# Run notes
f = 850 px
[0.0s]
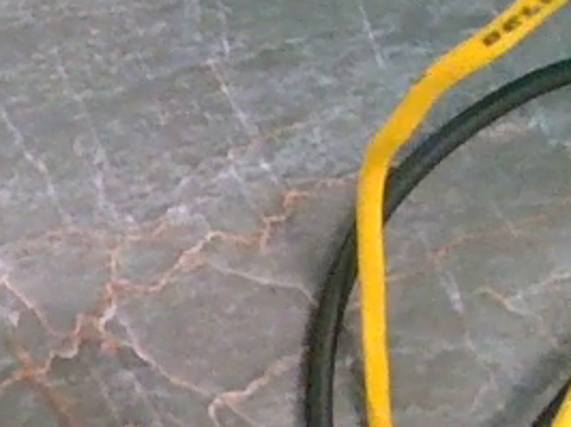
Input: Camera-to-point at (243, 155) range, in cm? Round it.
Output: 11 cm
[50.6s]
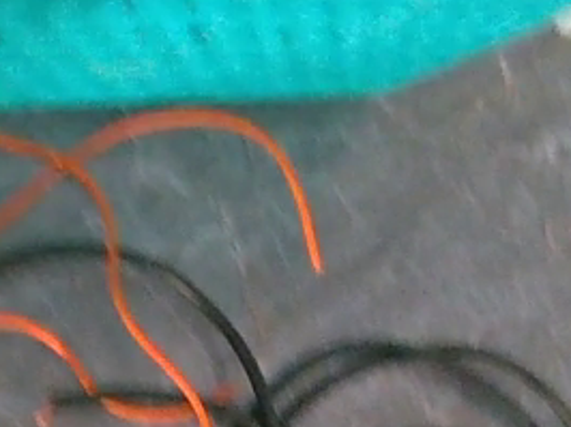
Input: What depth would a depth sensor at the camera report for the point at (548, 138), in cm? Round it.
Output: 29 cm
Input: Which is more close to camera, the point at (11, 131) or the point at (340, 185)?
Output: The point at (11, 131)
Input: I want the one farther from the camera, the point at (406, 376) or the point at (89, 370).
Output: The point at (406, 376)
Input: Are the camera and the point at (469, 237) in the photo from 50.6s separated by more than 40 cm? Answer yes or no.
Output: No
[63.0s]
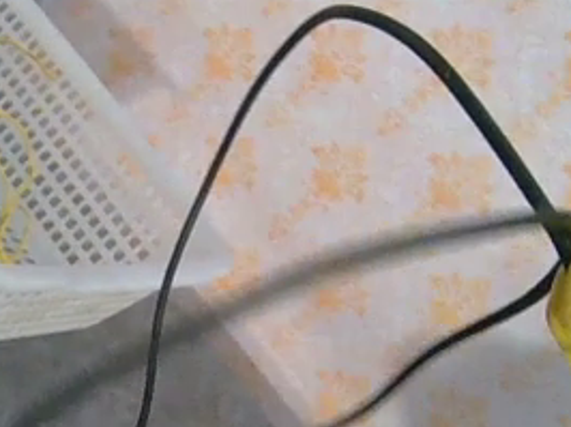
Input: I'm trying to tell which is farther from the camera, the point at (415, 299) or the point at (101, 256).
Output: The point at (415, 299)
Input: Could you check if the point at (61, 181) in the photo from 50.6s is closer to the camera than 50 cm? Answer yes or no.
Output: Yes
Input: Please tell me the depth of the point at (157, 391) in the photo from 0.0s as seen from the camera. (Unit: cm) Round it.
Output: 10 cm
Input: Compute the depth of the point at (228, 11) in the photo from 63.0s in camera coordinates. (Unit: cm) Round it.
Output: 75 cm
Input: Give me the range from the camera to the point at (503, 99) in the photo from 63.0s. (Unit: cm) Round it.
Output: 69 cm
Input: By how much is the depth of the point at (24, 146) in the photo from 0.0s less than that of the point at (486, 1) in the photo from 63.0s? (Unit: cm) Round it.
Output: 59 cm
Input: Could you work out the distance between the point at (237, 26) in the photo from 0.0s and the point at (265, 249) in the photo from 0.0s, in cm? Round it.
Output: 3 cm
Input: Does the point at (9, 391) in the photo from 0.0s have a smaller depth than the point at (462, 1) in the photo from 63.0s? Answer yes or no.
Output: Yes
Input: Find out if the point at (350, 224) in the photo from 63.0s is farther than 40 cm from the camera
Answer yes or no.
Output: Yes
